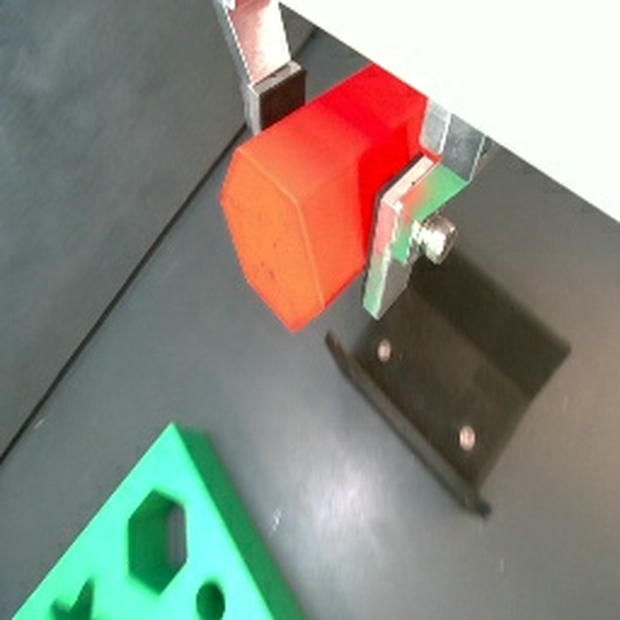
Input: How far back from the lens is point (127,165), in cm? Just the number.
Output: 36.0
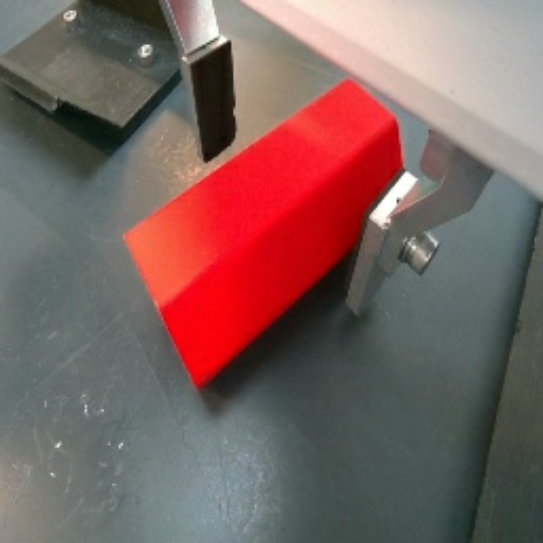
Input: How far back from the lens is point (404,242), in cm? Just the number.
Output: 11.2
